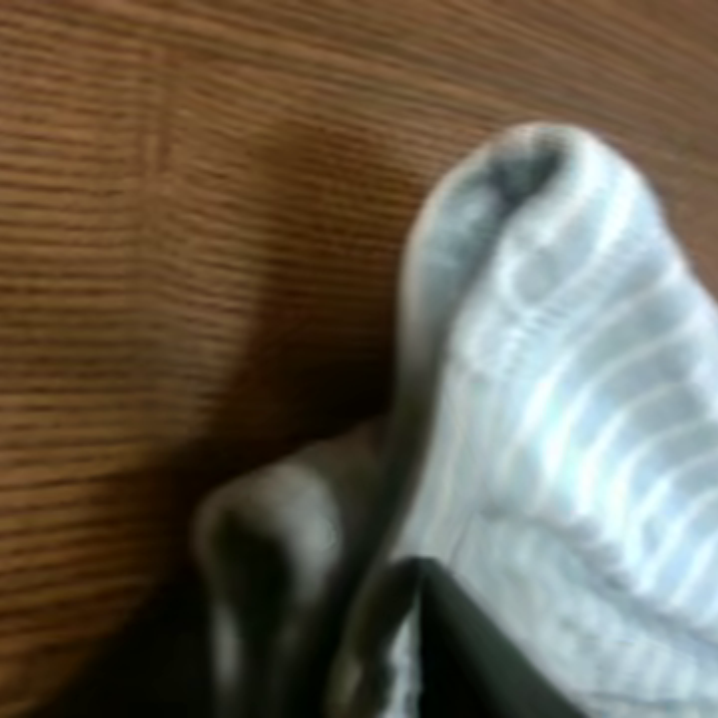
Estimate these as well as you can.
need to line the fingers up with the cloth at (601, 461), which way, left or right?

right

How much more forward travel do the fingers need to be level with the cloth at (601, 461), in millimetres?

38

